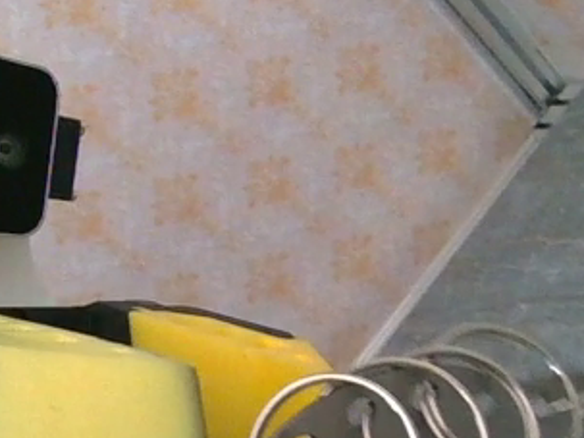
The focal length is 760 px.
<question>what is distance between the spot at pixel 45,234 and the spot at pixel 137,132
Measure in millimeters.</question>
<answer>127</answer>
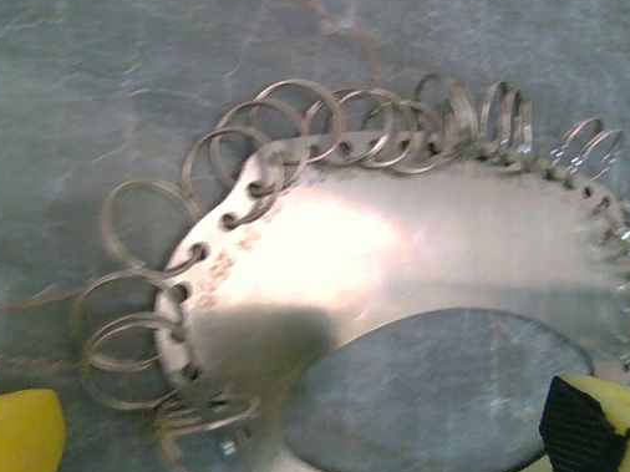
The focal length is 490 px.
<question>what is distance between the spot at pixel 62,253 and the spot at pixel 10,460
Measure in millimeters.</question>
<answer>40</answer>
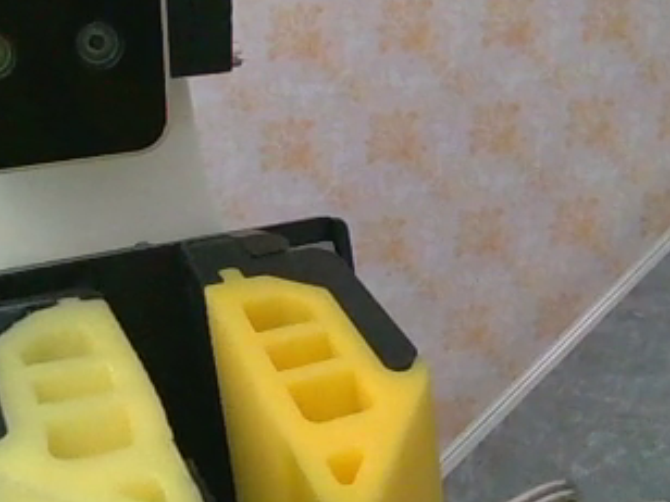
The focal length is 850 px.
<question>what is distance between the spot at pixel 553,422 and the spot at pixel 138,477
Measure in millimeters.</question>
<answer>621</answer>
